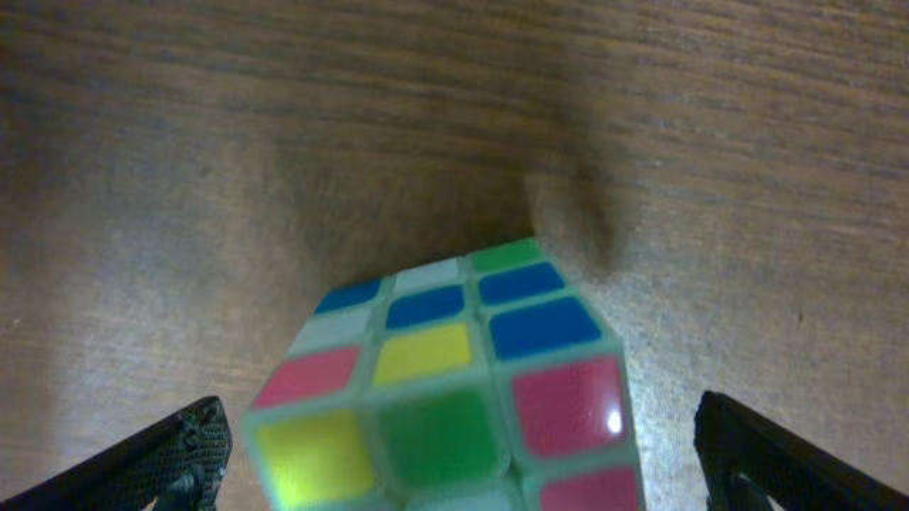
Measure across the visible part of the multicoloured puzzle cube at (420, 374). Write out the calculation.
Physical size ≈ 5.7 cm
Edge pixels: (271, 374), (625, 374)
Size in pixels = 625 - 271 = 354 px
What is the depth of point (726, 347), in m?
0.13
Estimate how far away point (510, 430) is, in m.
0.07
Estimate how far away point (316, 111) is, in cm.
10.7
